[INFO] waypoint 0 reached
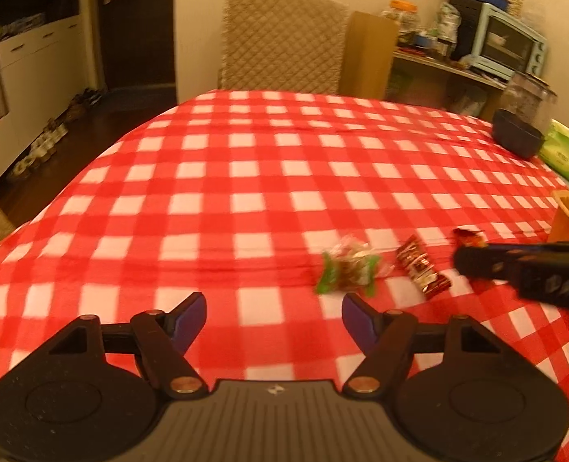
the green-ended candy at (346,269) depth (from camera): 201 mm
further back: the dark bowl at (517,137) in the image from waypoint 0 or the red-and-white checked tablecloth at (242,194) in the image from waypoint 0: the dark bowl
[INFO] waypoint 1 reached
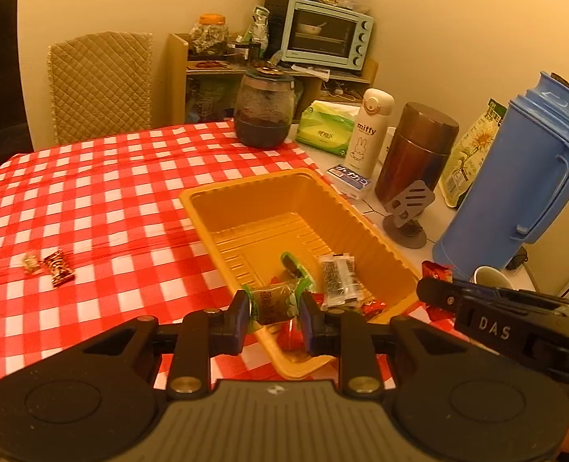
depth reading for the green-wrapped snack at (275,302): 144 mm
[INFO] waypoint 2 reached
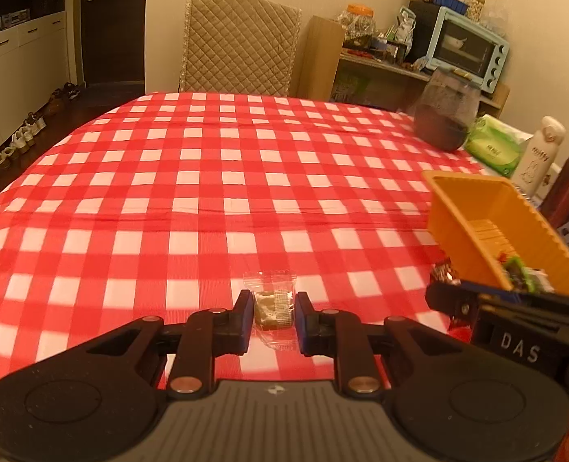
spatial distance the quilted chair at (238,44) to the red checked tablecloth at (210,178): 864 mm
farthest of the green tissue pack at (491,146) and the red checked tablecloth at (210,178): the green tissue pack
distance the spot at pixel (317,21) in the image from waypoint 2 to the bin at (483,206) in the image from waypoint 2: 1040 mm
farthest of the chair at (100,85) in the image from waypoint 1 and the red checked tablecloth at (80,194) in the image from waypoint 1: the chair
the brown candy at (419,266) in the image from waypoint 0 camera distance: 216 mm
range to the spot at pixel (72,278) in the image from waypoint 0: 179 mm
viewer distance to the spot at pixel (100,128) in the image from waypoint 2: 397 mm
